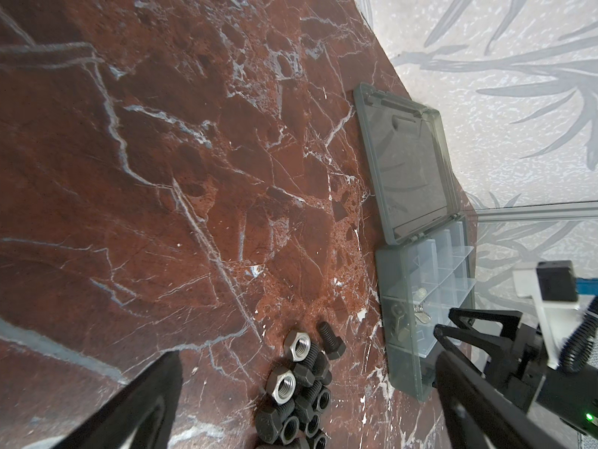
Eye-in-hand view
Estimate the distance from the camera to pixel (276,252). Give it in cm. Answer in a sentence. From the look of it, pixel (276,252) is 23.5 cm from the camera.
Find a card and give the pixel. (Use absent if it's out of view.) absent
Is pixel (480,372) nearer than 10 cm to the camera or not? No
